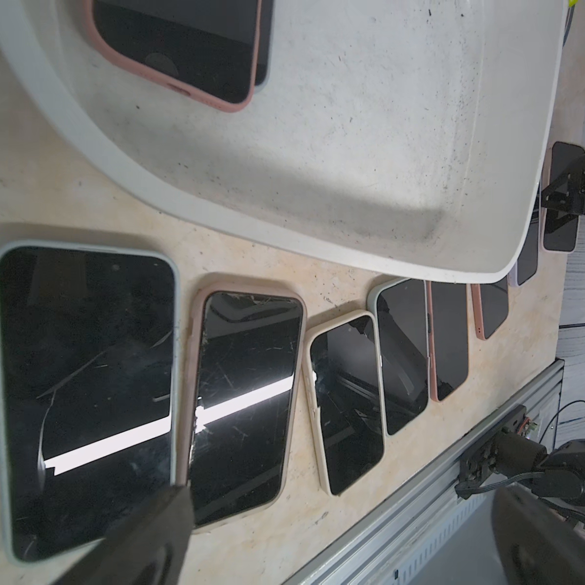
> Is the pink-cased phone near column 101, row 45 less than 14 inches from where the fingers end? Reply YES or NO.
YES
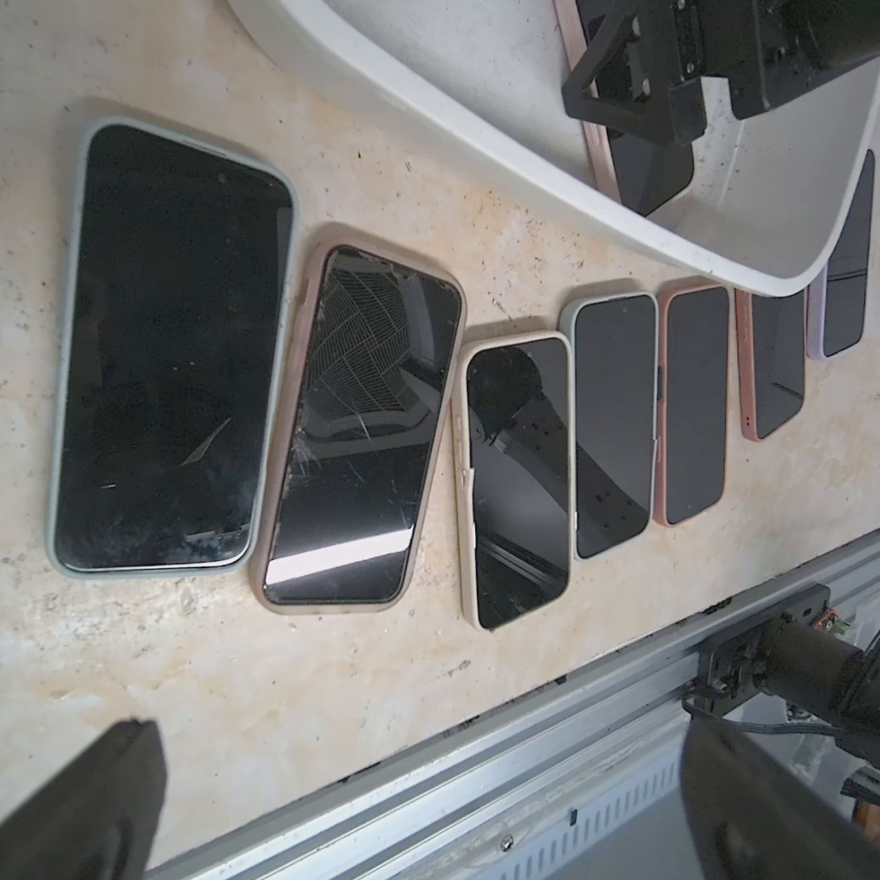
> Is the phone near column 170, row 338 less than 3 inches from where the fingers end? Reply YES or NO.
NO
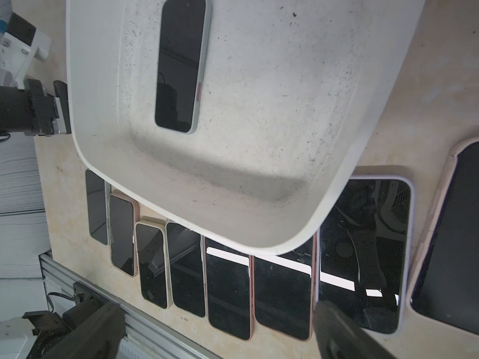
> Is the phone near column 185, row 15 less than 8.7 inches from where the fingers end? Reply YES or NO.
NO
